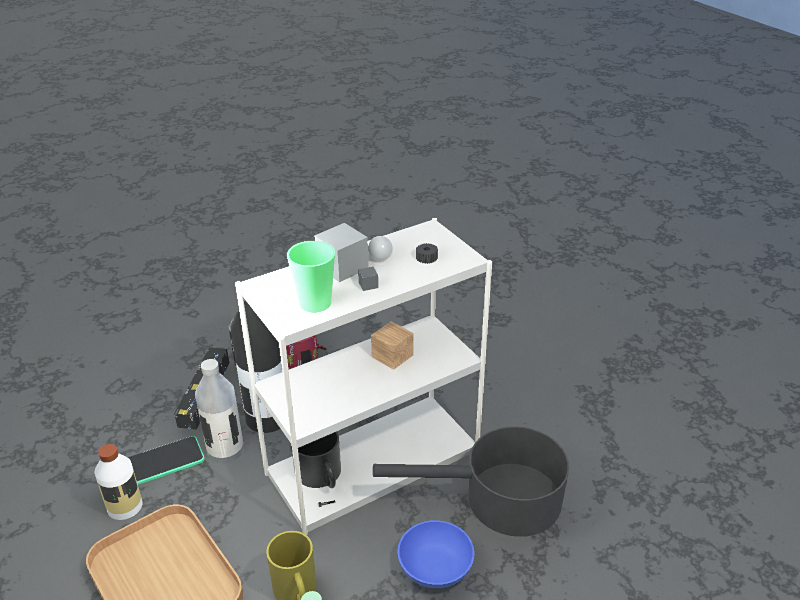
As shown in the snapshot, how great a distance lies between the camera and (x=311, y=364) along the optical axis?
4.657 feet

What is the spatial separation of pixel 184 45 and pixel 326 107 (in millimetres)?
926

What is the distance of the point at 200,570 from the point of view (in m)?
1.341

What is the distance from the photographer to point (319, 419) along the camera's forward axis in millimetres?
1310

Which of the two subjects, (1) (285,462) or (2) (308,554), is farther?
(1) (285,462)

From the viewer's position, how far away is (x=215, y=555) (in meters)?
1.364

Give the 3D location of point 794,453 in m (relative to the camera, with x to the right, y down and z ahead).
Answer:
(0.741, 0.288, 1.541)

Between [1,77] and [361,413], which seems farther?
[1,77]

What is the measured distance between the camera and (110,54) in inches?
131.92

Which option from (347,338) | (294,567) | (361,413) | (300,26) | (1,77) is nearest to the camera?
(294,567)

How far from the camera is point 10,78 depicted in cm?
314.3

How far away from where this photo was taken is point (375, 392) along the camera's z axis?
136.0cm

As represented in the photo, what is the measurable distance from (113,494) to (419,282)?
2.103 ft

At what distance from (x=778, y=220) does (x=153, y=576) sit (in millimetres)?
1817

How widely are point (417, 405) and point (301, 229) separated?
2.529 feet

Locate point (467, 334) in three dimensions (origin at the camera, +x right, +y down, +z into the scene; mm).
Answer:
(152, 77, 1841)

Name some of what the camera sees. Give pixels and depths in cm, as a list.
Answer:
- gear [426, 253]: 129.2 cm
- cup [312, 277]: 115.1 cm

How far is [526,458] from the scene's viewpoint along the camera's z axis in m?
1.507
